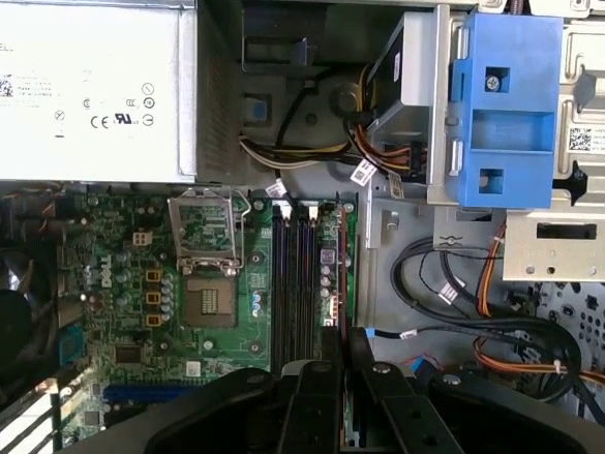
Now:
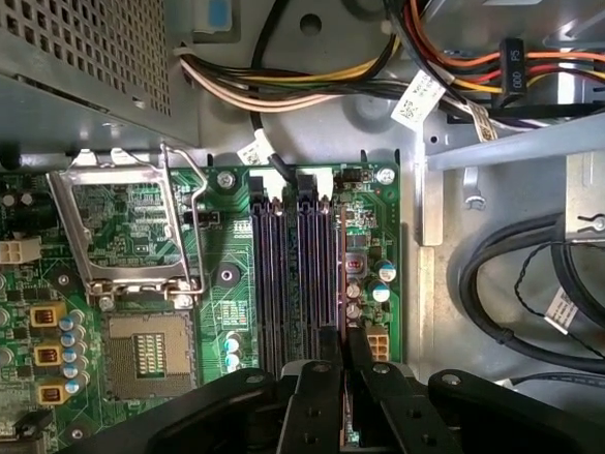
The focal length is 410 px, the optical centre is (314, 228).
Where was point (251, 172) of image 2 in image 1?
[273, 201]
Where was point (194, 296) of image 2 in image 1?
[237, 269]
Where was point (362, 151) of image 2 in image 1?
[336, 192]
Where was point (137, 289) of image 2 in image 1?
[206, 263]
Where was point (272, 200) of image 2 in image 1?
[284, 218]
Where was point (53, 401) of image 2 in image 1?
[154, 324]
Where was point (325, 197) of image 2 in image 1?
[313, 218]
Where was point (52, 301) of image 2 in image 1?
[156, 268]
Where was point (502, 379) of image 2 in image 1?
[412, 329]
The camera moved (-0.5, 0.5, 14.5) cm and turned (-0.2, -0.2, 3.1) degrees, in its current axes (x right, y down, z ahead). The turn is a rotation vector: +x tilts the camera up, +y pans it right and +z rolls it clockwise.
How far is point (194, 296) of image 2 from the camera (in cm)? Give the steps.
Same point in image 1: (237, 269)
Lens distortion: small
Without the rotation = (237, 269) rotated by (0.2, 0.2, -3.1) degrees = (241, 272)
Parallax in x = 241 − 194 = 47 px
Pixels from centre = 241 − 314 = -73 px
Depth = (focal length × move right − pixels from centre × move ahead) ÷ parallax = (410 × (-0.5) − (-73) × 14.5) ÷ 47 = (-205 − (-1058.5)) ÷ 47 = 853.5 ÷ 47 = 18.2 cm
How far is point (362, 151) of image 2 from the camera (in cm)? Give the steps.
Same point in image 1: (336, 192)
Lens distortion: small
Without the rotation = (336, 192) rotated by (0.2, 0.2, -3.1) degrees = (335, 189)
Parallax in y = 189 − 151 = 38 px
Pixels from centre = 189 − 228 = -39 px
Depth = (focal length × move down − pixels from centre × move ahead) ÷ parallax = (410 × 0.5 − (-39) × 14.5) ÷ 38 = (205 − (-565.5)) ÷ 38 = 770.5 ÷ 38 = 20.3 cm
